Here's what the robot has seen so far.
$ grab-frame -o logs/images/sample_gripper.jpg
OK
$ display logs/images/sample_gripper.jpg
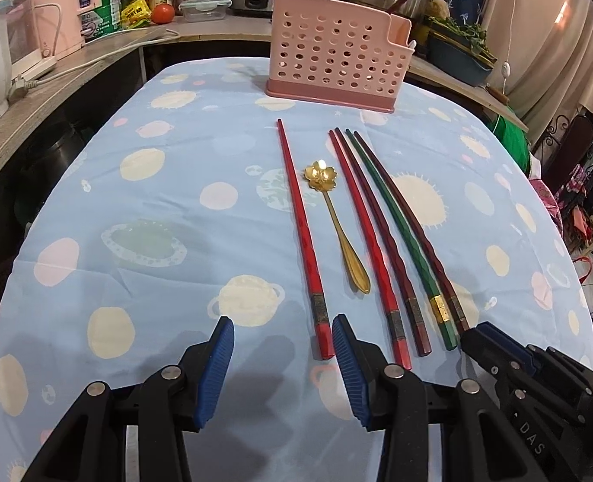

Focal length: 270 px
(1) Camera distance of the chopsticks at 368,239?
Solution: 18.9 cm
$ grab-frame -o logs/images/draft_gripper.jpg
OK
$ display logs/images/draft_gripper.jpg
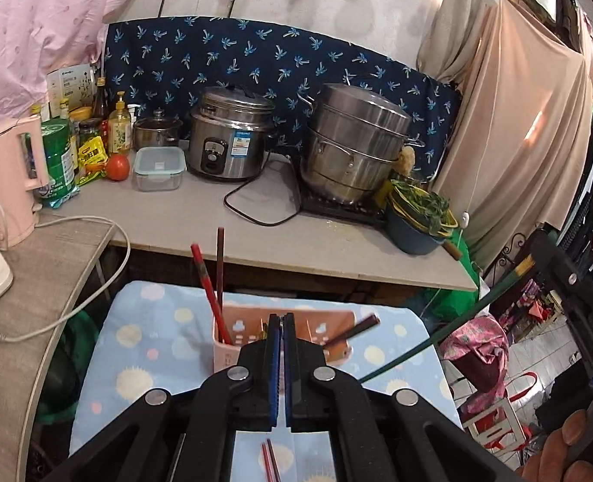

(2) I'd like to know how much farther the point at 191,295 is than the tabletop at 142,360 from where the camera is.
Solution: 13.4 cm
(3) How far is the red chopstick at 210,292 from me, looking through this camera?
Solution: 27.6 cm
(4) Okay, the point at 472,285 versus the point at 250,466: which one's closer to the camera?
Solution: the point at 250,466
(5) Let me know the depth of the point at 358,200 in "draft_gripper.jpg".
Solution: 76.3 cm
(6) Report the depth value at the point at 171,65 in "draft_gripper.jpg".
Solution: 73.3 cm
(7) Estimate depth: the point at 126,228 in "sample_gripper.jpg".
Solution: 16.7 cm
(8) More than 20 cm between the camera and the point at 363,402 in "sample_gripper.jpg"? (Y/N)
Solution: N
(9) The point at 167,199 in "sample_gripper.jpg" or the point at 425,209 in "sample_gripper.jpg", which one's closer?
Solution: the point at 167,199 in "sample_gripper.jpg"
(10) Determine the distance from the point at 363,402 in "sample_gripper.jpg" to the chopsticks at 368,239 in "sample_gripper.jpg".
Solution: 13.4 cm
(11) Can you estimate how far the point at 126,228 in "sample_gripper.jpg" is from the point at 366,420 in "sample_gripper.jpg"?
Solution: 19.0 cm
